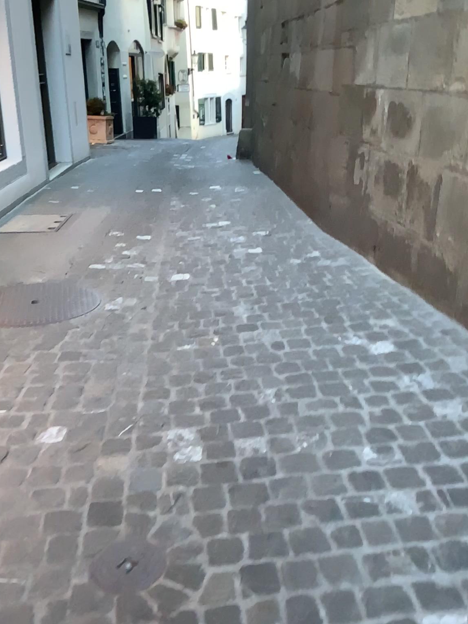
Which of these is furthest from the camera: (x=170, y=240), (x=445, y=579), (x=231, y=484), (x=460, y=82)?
(x=170, y=240)

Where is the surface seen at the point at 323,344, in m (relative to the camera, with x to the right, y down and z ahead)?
(0.39, 0.14, 2.86)

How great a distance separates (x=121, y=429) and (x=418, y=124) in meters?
2.16

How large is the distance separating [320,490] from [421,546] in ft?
1.06

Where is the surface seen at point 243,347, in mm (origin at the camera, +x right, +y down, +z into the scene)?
(45, 156, 2873)

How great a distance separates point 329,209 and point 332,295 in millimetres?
1418

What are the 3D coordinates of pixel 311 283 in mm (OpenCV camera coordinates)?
(434, -162, 3634)

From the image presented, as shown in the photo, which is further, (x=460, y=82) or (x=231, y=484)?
(x=460, y=82)

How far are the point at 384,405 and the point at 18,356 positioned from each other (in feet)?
5.18

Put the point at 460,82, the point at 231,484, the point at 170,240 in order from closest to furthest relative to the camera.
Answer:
the point at 231,484
the point at 460,82
the point at 170,240

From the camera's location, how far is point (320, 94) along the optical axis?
478 cm

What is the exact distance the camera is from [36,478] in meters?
2.02

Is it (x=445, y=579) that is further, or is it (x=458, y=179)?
(x=458, y=179)

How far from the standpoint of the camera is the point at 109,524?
182 cm

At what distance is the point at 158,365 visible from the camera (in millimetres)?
2752

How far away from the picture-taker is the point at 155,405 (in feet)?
7.98

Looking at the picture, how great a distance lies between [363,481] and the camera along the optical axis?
6.34 ft

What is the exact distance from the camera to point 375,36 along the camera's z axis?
12.1 ft

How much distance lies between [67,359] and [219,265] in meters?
1.46

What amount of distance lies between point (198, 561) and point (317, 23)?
426cm

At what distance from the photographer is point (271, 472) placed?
78.6 inches

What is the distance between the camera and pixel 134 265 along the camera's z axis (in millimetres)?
4095
